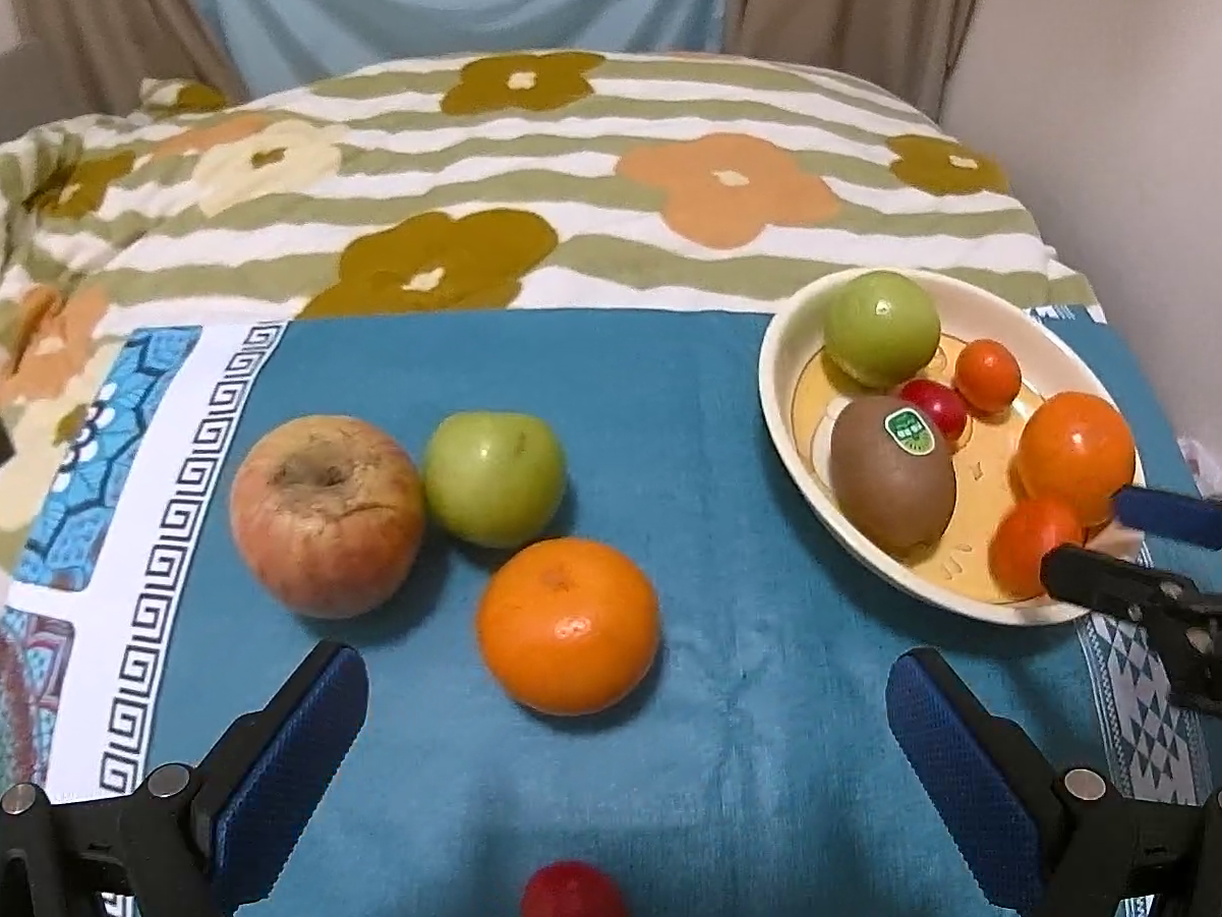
Pulling the small green apple at [879, 318] to centre it in the picture: is the leading edge its left or right side?
(A) left
(B) right
Answer:
(A) left
To keep a tool well away from the large green apple at [495, 469], on which side of the small green apple at [879, 318] should it wait, left or right in the image?
(A) right
(B) left
Answer:
(A) right
If the camera's view of one object were obstructed by the other after lining them up, which would be doing the obstructing, the small green apple at [879, 318] or the partly hidden orange fruit at [569, 626]?
(A) the small green apple
(B) the partly hidden orange fruit
Answer:
(B) the partly hidden orange fruit
